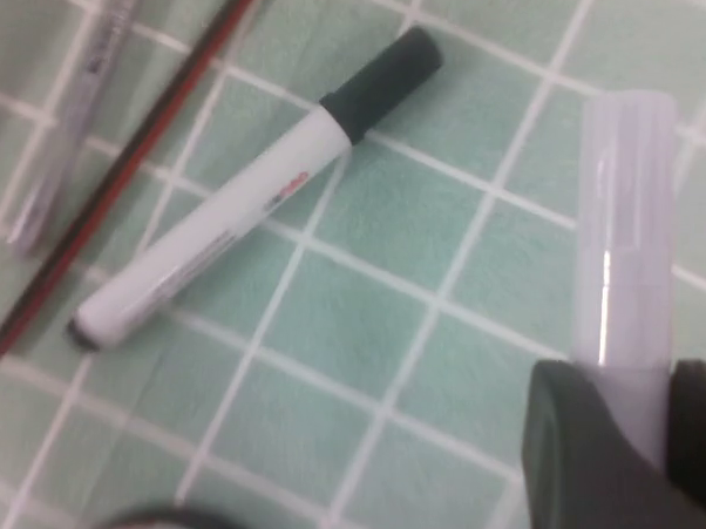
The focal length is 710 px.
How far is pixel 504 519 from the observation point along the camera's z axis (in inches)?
9.24

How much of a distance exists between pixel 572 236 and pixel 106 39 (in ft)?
0.54

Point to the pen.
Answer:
[620,237]

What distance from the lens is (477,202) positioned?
235mm

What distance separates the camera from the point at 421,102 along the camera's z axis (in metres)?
0.24

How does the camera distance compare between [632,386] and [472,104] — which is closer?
[632,386]

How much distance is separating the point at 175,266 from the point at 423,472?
10.6 centimetres

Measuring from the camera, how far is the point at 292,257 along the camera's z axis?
0.23m

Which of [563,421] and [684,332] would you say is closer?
[563,421]

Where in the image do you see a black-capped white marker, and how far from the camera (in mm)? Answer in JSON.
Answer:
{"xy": [253, 194], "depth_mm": 223}

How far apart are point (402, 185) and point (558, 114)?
55 mm

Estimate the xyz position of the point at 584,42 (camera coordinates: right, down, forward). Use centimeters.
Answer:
(7.5, -7.1, 23.3)

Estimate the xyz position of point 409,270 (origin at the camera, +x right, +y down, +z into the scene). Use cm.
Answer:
(1.9, 0.2, 23.5)

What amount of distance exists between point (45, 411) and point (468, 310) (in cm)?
14.6

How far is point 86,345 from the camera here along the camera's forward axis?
225 millimetres

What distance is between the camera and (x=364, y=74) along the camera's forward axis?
224mm

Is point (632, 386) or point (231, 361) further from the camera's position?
point (231, 361)

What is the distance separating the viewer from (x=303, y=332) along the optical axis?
23.6 cm

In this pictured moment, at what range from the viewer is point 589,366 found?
0.11m
